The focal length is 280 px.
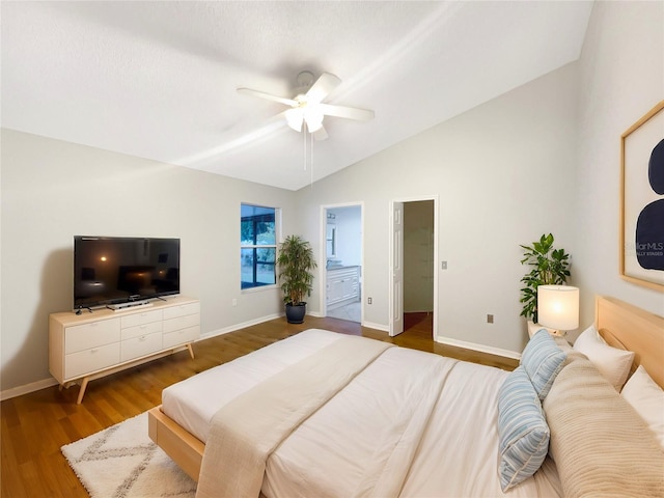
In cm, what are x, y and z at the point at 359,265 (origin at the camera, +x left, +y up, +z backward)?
(-72, -42, -743)

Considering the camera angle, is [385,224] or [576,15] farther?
[385,224]

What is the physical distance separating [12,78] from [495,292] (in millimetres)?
4985

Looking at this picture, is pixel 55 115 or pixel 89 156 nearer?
pixel 55 115

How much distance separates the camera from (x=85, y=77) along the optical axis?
7.15 feet

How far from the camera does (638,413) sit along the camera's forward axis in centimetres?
106

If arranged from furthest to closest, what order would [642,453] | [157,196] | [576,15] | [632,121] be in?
[157,196]
[576,15]
[632,121]
[642,453]

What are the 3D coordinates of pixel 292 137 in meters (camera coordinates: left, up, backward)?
(0.52, 1.46, -3.71)

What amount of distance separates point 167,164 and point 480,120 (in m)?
4.06

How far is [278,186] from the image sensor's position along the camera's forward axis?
5.12m

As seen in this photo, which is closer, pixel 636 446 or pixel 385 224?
pixel 636 446

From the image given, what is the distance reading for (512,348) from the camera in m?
3.50

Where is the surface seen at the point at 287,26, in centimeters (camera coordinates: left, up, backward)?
(32, 164, -208)

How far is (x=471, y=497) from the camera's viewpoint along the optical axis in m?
0.99

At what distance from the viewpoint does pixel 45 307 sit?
8.97 ft

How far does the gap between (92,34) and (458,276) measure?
4.25m

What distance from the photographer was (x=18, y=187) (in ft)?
8.37

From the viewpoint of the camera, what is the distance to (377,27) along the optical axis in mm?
2230

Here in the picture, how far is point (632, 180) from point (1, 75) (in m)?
4.14

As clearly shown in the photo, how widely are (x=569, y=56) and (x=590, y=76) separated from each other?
71 centimetres

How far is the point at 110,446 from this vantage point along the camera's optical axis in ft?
6.44

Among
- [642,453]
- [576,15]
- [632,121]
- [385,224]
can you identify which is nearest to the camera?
[642,453]

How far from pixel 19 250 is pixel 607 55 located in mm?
5040
